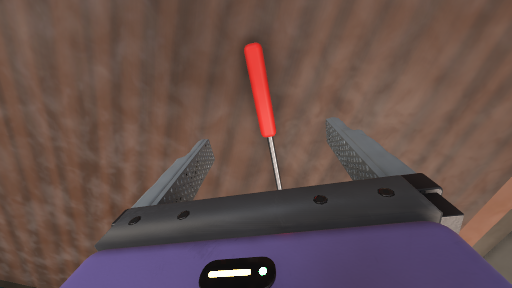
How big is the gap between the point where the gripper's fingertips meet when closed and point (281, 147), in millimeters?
114

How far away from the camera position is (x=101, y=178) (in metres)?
0.345

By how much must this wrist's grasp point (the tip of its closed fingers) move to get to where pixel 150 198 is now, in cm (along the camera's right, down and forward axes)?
(-6.9, 3.4, -7.8)

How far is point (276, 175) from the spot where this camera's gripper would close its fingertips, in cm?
13.3

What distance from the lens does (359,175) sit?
0.109 m

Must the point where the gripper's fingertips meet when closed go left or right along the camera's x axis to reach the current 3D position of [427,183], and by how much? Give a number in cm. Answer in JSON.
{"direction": "right", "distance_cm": 5.6}

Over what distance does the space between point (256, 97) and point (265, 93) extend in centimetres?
1.3

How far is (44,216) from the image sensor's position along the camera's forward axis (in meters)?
0.396

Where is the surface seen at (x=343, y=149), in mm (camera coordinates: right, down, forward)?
(59, 4, 131)

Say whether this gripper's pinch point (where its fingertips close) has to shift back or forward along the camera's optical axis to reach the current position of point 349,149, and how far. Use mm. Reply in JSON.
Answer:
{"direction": "back", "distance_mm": 65}

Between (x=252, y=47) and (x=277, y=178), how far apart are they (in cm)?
19.1

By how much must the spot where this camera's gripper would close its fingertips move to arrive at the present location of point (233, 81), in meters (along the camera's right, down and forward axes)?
(-0.041, -0.081, 0.076)

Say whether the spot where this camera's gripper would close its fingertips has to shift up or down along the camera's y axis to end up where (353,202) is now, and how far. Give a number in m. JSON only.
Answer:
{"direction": "down", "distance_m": 0.022}

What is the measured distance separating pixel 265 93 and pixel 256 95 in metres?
0.012

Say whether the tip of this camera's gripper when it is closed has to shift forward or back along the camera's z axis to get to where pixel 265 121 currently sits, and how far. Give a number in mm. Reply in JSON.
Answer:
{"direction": "forward", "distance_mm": 72}

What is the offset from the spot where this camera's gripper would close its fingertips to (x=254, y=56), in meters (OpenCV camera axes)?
(-0.012, -0.100, 0.042)

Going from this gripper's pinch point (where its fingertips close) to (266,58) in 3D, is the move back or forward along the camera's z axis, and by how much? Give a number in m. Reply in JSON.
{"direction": "forward", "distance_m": 0.062}

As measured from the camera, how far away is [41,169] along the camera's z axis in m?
0.347

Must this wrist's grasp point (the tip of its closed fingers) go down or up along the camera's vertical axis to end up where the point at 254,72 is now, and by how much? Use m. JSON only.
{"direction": "up", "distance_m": 0.083}

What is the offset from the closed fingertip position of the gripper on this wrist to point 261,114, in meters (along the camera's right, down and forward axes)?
(-0.003, -0.036, 0.069)
